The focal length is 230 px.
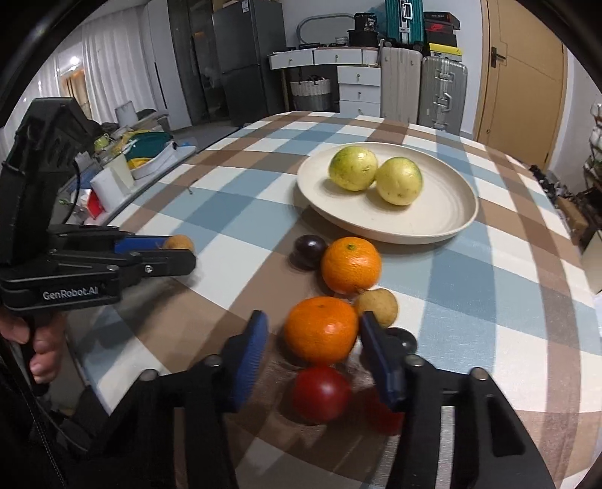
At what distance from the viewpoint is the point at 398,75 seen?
117.2 cm

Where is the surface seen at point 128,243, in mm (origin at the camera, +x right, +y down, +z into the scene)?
(-142, -14, 137)

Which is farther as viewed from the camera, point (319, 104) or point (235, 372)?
point (319, 104)

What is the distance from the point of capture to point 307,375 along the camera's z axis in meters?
0.102

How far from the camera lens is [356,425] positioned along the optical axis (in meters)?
0.105

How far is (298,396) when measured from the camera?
98 millimetres

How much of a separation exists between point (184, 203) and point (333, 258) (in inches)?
9.10

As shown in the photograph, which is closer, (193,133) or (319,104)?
(319,104)

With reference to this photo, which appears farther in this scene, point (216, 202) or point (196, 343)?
point (216, 202)

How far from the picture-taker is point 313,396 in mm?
95

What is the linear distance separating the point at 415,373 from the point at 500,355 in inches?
4.57

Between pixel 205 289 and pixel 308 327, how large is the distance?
0.104m

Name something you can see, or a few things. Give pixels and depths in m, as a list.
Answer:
- small brown fruit (378, 307): 0.129 m

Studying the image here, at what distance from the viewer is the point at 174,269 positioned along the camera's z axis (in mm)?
141

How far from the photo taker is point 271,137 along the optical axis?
1.331 feet

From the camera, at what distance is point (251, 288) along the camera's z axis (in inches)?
6.80

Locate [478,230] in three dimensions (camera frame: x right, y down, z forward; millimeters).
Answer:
(178, -33, 200)

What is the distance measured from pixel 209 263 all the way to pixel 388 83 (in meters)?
1.810
